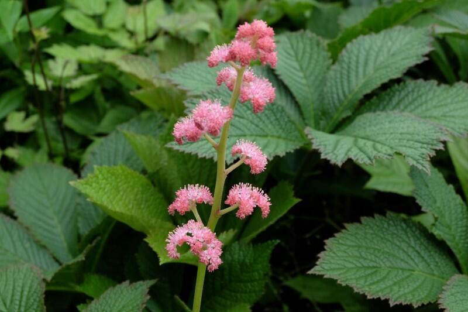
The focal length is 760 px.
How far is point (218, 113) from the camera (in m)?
0.69
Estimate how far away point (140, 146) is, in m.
1.05
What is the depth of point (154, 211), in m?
1.02
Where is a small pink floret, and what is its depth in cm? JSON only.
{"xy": [196, 243], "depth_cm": 72.0}
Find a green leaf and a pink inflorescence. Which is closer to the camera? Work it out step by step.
Green leaf: at (388, 261), depth ≈ 93.4 cm
Pink inflorescence: at (247, 46), depth ≈ 69.5 cm
Comparison: 69.5 < 93.4
Closer: pink inflorescence
